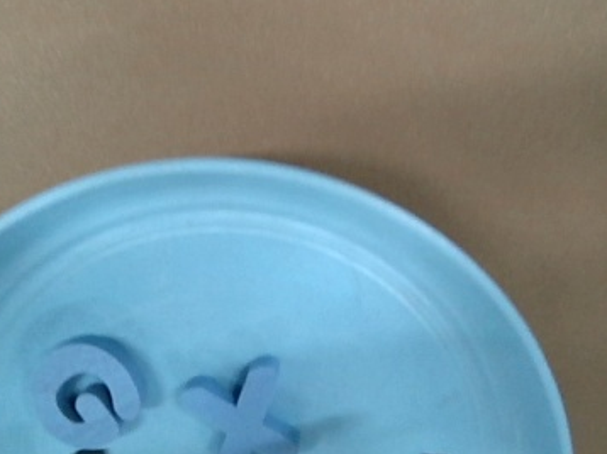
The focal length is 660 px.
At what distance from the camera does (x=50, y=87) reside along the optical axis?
181 millimetres

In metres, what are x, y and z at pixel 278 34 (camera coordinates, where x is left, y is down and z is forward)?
(0.007, -0.052, 0.179)

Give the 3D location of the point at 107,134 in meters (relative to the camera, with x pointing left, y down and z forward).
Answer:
(0.055, -0.026, 0.184)

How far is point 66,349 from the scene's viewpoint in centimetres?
18.3

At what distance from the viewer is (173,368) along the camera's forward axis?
0.628 ft

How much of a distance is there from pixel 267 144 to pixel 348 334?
5.9 cm

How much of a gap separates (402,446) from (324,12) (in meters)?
0.13

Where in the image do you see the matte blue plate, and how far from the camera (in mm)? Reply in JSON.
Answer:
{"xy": [470, 326], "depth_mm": 178}

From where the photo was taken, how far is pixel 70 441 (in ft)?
0.61

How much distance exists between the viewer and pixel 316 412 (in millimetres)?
194

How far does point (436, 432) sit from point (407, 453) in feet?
0.04

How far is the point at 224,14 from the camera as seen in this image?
0.18 metres

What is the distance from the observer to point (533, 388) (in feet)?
0.56

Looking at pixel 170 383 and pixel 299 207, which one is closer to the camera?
pixel 299 207

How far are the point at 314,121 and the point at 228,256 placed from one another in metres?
0.04

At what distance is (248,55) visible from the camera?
0.591 feet
